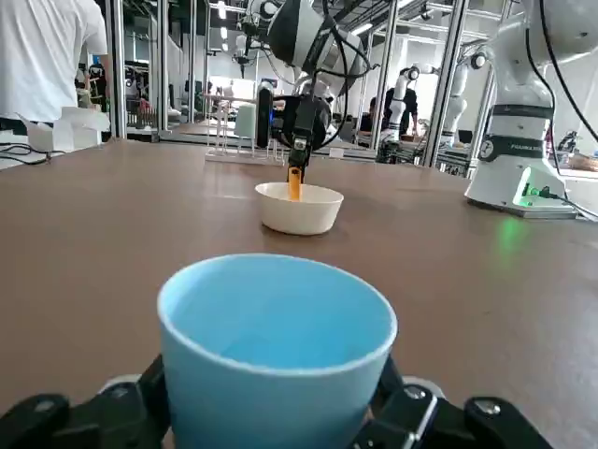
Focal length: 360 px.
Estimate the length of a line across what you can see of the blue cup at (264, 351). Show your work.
Physical size ≈ 6.4 cm
Edge pixels: (163, 351), (388, 351)
Size in the image = 388 − 163 = 225 px
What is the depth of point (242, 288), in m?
0.150
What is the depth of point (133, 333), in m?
0.233
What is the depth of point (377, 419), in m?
0.084
